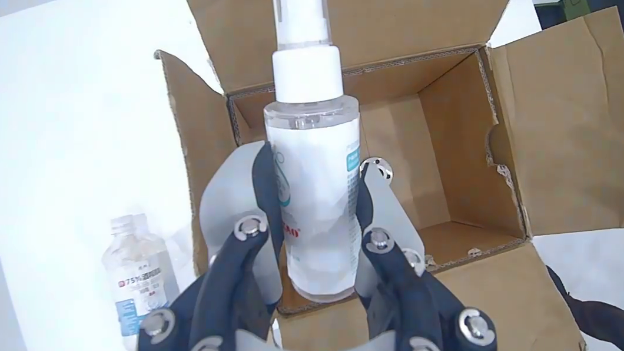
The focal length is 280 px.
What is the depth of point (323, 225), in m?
0.118
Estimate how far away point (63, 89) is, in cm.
40.9
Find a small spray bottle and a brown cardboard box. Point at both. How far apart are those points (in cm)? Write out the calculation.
Small spray bottle: pixel (311, 122), depth ≈ 10.2 cm
Brown cardboard box: pixel (505, 145), depth ≈ 32.7 cm
Gap in the image plane ≈ 22.4 cm
Depth gap = 32.7 - 10.2 = 22.5 cm
Total distance = sqrt(gap in the image plane^2 + depth gap^2) = sqrt(22.4^2 + 22.5^2) = 31.7 cm
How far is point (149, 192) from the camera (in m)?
0.420
